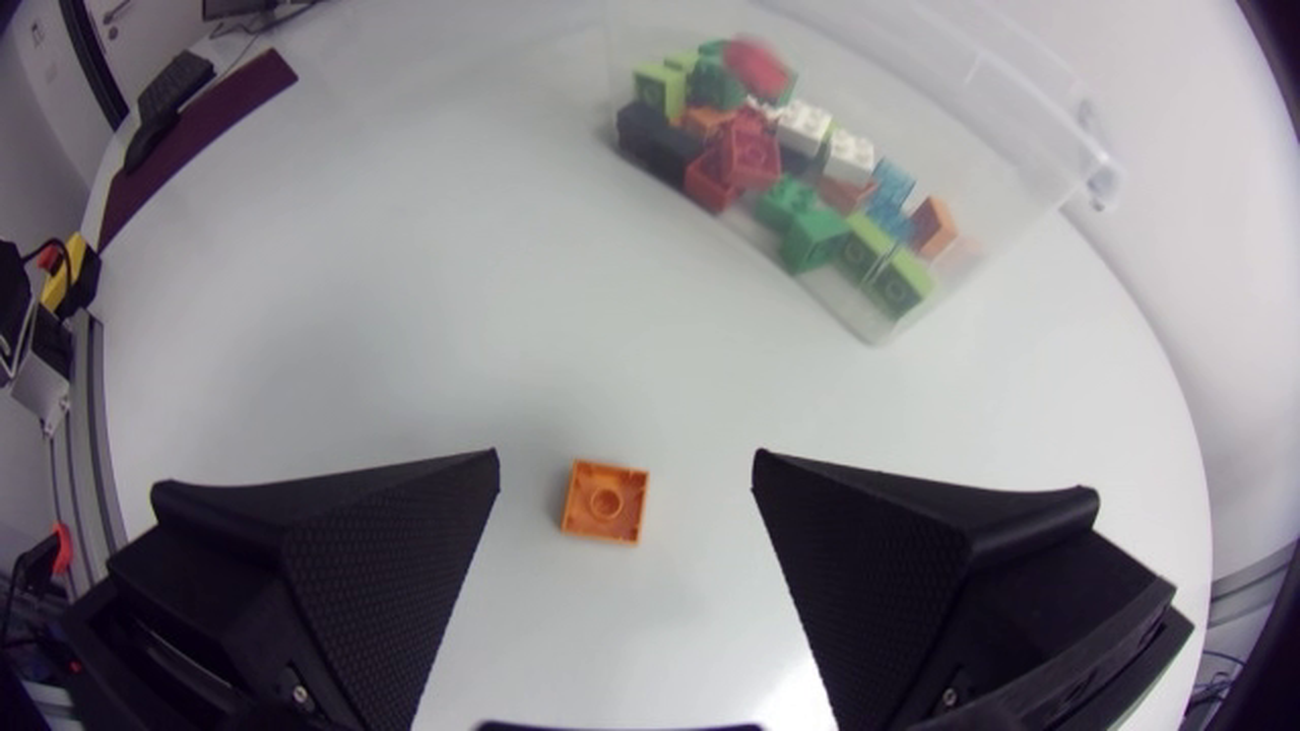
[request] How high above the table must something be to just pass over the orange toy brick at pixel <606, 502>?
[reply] 2.2 centimeters
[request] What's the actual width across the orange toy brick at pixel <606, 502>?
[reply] 3.1 centimeters
